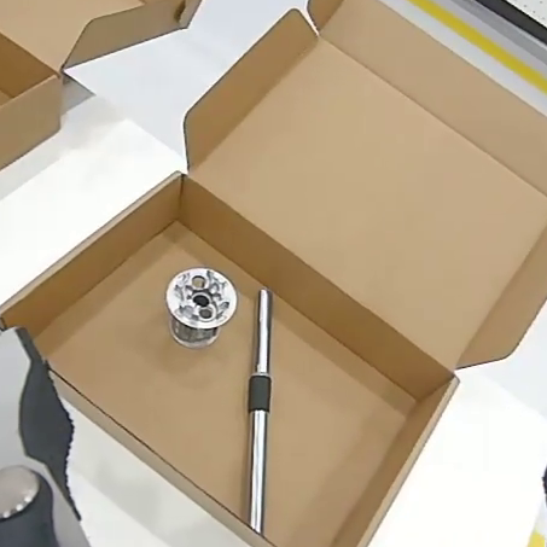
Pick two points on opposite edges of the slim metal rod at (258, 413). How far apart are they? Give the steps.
Physical size: about 19.9 cm
Endpoints: (252, 527), (265, 287)
Size in the image = sqrt((265 - 252)^2 + (527 - 287)^2) = 240 px
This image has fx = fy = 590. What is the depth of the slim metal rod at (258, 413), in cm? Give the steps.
Distance from the camera = focal length * physical size / size in the image = 590 * 19.9 / 240 = 48.9 cm
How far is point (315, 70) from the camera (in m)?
0.553
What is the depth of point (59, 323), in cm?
48.3
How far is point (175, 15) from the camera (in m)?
0.629
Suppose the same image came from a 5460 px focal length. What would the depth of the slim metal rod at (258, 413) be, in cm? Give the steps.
Distance from the camera = focal length * physical size / size in the image = 5460 * 19.9 / 240 = 452.7 cm
